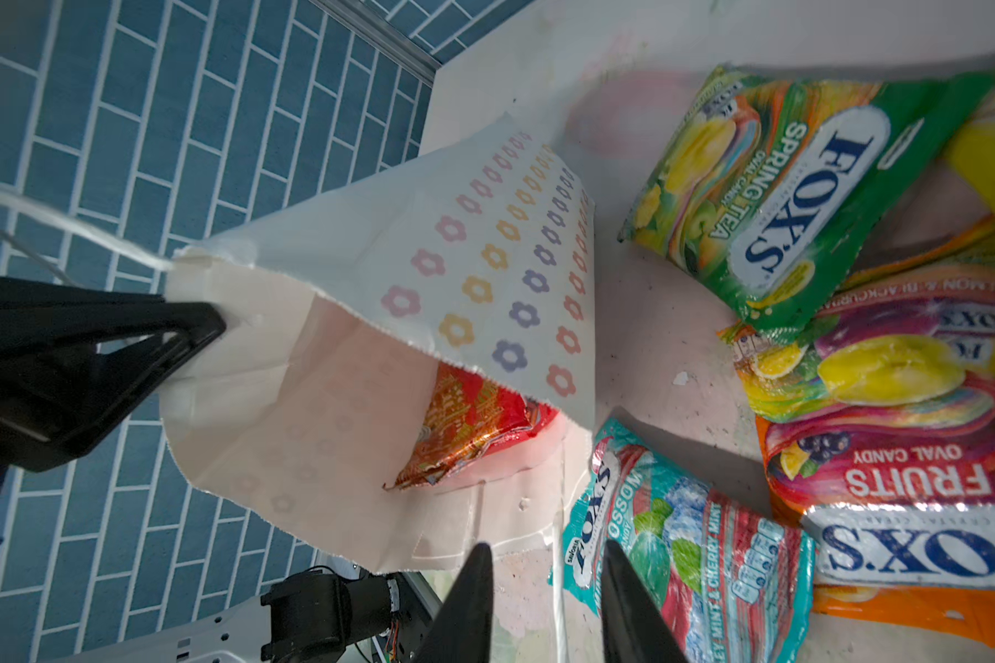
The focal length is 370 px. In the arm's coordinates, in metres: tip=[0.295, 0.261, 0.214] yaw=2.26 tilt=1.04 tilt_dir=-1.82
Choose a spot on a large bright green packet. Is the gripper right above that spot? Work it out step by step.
Large bright green packet: at (786, 164)
Where the gripper would land: (742, 512)
Error right in the image: about 0.054 m
Error up in the image: about 0.181 m
Image right, in the arm's axes = (cos(yaw), sin(yaw)) = (cos(2.26), sin(2.26)) = (-0.636, 0.772)
Image up, in the arm's axes = (-sin(yaw), cos(yaw)) = (-0.772, -0.636)
Move = error right * image right + error up * image up = 0.054 * (-0.636, 0.772) + 0.181 * (-0.772, -0.636) = (-0.174, -0.073) m
New position = tip + move = (0.295, 0.261) + (-0.174, -0.073) = (0.121, 0.188) m
Distance to move = sqrt((-0.174)^2 + (-0.073)^2) = 0.189 m
Lined up (within 0.02 m)? 0.189 >= 0.02, so no
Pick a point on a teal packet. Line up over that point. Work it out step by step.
Teal packet: at (724, 567)
Where the gripper would land: (742, 512)
Error right in the image: about -0.010 m
Error up in the image: about -0.025 m
Image right, in the arm's axes = (cos(yaw), sin(yaw)) = (cos(2.26), sin(2.26)) = (-0.636, 0.772)
Image up, in the arm's axes = (-sin(yaw), cos(yaw)) = (-0.772, -0.636)
Move = error right * image right + error up * image up = -0.010 * (-0.636, 0.772) + (-0.025) * (-0.772, -0.636) = (0.026, 0.008) m
New position = tip + move = (0.295, 0.261) + (0.026, 0.008) = (0.321, 0.269) m
Distance to move = sqrt(0.026^2 + 0.008^2) = 0.027 m
Lined up before moving (within 0.02 m)? 0.027 >= 0.02, so no
